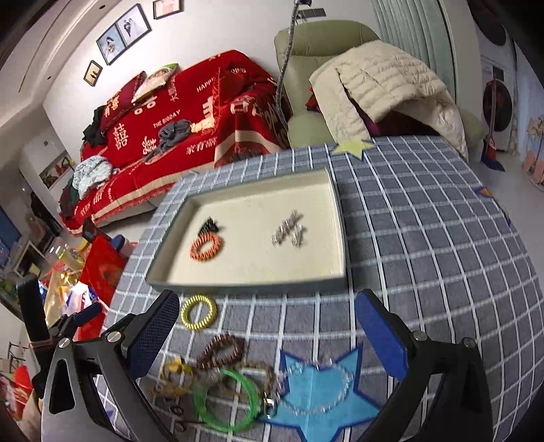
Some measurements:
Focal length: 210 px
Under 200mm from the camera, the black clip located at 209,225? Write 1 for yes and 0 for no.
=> 0
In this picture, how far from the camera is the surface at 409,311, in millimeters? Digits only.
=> 177
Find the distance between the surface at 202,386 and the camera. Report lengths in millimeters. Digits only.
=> 187
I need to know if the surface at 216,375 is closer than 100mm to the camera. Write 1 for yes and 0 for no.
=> 0
